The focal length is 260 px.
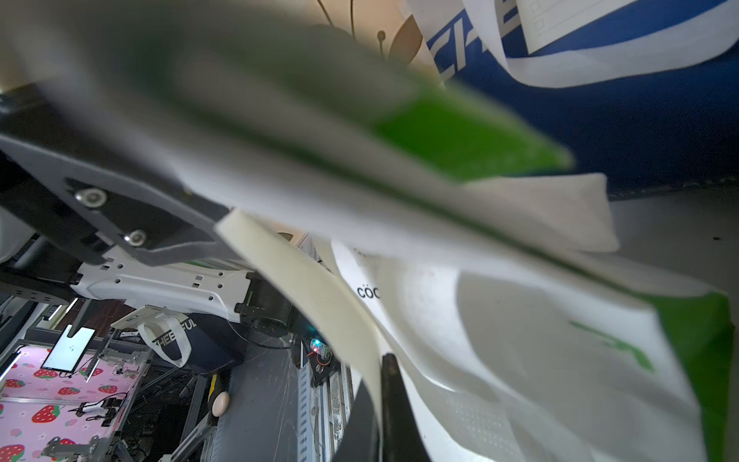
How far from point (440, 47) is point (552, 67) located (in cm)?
8.1

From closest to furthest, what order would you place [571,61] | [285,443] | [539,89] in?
[571,61] < [539,89] < [285,443]

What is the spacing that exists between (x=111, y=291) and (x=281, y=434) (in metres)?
0.33

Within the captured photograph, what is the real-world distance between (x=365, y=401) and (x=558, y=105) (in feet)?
0.71

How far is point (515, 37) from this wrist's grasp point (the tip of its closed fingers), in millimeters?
213

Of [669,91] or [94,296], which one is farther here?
[94,296]

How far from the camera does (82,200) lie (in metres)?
0.10

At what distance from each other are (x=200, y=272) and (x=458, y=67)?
1.363 feet

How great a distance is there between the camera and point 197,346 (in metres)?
0.65

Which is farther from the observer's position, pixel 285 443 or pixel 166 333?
pixel 166 333

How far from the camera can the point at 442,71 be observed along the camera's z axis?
0.21m

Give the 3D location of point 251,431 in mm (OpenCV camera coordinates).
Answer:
(-253, 388, 523)

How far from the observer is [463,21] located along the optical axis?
18.7cm

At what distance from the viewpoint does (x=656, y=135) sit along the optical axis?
171 mm

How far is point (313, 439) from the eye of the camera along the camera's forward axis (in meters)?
0.38

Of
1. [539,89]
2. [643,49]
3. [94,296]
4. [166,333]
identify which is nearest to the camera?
[643,49]

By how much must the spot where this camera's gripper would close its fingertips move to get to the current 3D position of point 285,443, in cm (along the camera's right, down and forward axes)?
(-15.0, 28.3, 33.0)

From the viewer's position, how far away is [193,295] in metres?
0.37

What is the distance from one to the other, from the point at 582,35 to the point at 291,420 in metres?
0.57

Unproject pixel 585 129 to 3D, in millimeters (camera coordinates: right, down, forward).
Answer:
(152, -65, 188)

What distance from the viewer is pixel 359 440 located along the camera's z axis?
2.38 inches

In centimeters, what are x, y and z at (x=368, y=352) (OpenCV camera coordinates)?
(-0.3, 4.1, 9.0)

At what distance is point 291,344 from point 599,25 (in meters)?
0.58

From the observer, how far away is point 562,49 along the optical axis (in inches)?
6.59

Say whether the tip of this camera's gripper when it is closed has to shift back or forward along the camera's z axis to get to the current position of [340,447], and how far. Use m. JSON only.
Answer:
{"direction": "back", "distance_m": 0.036}

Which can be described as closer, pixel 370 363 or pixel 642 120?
pixel 370 363

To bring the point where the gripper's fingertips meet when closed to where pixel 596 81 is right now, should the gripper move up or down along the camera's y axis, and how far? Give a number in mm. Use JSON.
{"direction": "up", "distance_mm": 136}
